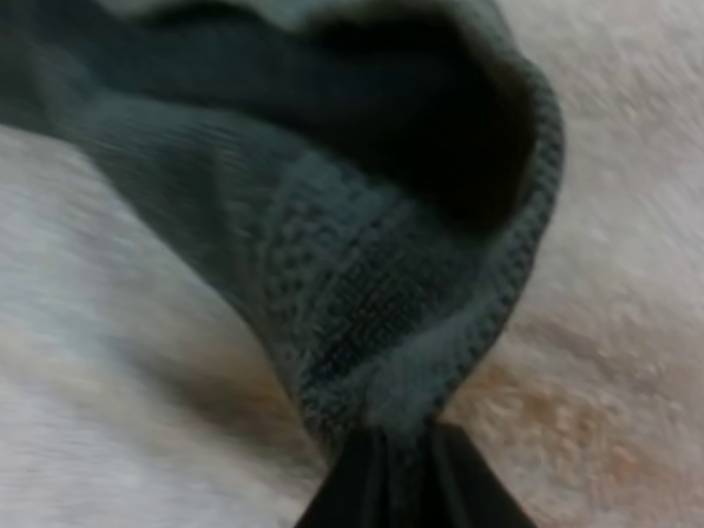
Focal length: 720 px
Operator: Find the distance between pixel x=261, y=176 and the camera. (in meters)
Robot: 0.191
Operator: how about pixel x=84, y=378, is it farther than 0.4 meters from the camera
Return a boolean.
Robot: false
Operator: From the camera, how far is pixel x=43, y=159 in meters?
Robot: 0.217
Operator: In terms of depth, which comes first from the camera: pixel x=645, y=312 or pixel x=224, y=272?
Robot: pixel x=224, y=272
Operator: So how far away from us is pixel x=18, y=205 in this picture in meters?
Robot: 0.219
